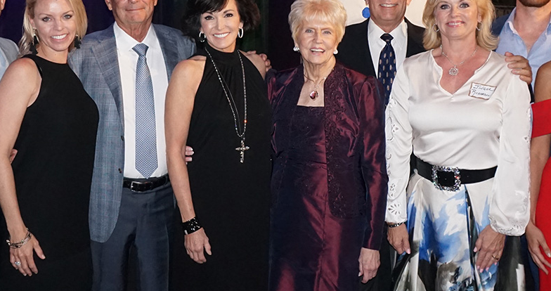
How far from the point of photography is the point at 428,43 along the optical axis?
2.64m

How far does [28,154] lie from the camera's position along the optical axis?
236cm

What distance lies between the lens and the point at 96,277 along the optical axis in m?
2.67

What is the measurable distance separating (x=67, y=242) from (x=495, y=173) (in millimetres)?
1693

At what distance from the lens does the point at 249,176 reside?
8.43 feet

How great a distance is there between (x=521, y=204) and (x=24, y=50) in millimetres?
2028

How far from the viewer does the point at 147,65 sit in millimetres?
2791

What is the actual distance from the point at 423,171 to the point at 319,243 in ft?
1.69

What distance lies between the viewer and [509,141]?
2.38 metres

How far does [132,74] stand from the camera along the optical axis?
2.75 m

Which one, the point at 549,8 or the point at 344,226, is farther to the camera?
the point at 549,8

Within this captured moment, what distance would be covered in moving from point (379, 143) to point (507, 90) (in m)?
0.53

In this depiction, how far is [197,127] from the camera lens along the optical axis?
255cm

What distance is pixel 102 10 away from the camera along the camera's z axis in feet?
18.3

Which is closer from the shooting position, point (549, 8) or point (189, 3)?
point (189, 3)

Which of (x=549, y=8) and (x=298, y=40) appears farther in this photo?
(x=549, y=8)

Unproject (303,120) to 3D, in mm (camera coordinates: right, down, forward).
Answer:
(114, -102, 2548)

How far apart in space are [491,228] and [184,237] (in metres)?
1.23

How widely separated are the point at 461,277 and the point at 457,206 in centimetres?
29

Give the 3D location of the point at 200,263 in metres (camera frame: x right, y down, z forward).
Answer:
(-0.30, 0.48, 2.57)

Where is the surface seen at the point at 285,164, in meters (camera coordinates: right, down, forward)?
(0.04, 0.08, 2.58)
